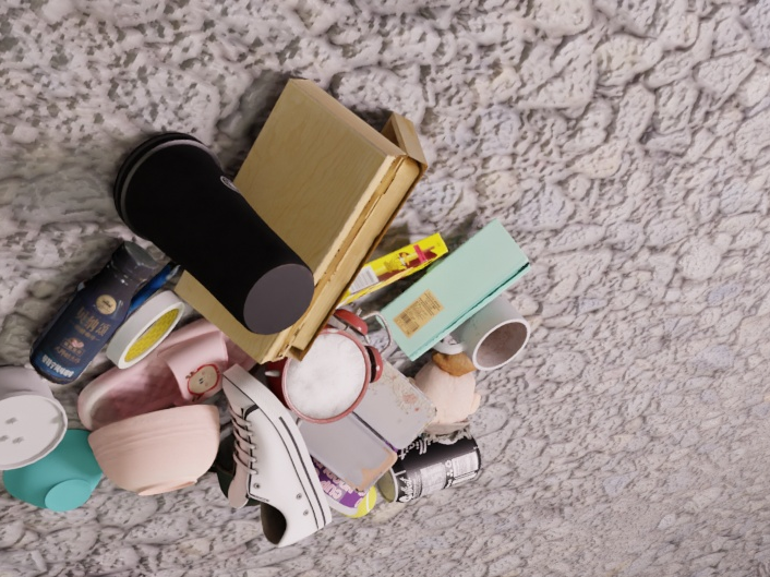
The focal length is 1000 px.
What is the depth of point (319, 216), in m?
0.926
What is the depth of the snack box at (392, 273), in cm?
111.6
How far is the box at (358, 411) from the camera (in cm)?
120.6
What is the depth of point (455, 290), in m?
1.155
